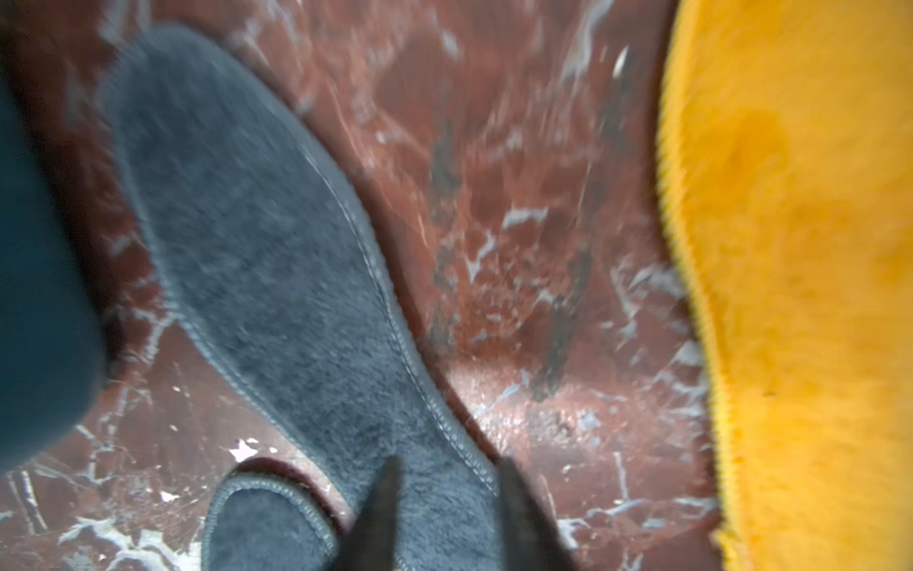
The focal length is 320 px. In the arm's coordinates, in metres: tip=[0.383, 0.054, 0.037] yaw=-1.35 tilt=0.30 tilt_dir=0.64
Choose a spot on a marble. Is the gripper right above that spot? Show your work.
Marble: at (480, 110)
Where the gripper would land: (456, 417)
Gap right in the image ≈ 0.007 m
Gap up in the image ≈ 0.100 m
Image right, in the arm's axes = (cos(yaw), sin(yaw)) = (cos(-1.35), sin(-1.35)) = (0.219, -0.976)
Image up, in the arm's axes = (-sin(yaw), cos(yaw)) = (0.976, 0.219)
Move = gap right × image right + gap up × image up = 0.007 × (0.219, -0.976) + 0.100 × (0.976, 0.219) = (0.099, 0.015) m
Target = tip + move = (0.383, 0.054) + (0.099, 0.015) = (0.482, 0.069) m
Distance to move = √(0.099² + 0.015²) = 0.100 m
Lined up (within 0.02 m)? 0.100 ≥ 0.02, so no
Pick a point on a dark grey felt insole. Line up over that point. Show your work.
Dark grey felt insole: at (267, 258)
Where the gripper would land: (456, 417)
Gap right in the image ≈ -0.068 m
Gap up in the image ≈ 0.055 m
Image right, in the arm's axes = (cos(yaw), sin(yaw)) = (cos(-1.35), sin(-1.35)) = (0.219, -0.976)
Image up, in the arm's axes = (-sin(yaw), cos(yaw)) = (0.976, 0.219)
Move = gap right × image right + gap up × image up = -0.068 × (0.219, -0.976) + 0.055 × (0.976, 0.219) = (0.039, 0.078) m
Target = tip + move = (0.383, 0.054) + (0.039, 0.078) = (0.422, 0.132) m
Distance to move = √(0.039² + 0.078²) = 0.087 m
Lined up before moving (within 0.02 m)? 0.087 ≥ 0.02, so no
